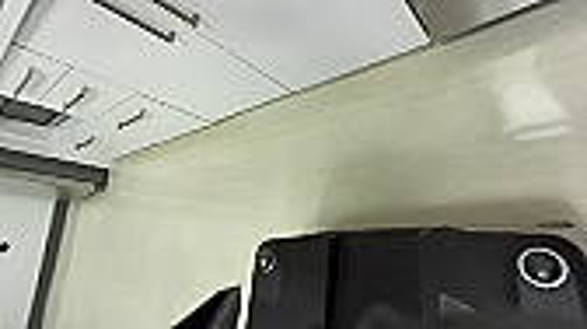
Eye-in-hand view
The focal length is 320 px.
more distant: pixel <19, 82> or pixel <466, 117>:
Pixel <19, 82>.
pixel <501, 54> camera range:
82 centimeters.
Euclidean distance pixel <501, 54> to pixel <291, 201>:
76 centimeters.
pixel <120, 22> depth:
82 centimeters.
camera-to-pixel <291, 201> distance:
115 centimeters.
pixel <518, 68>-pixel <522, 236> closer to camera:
Pixel <522, 236>.
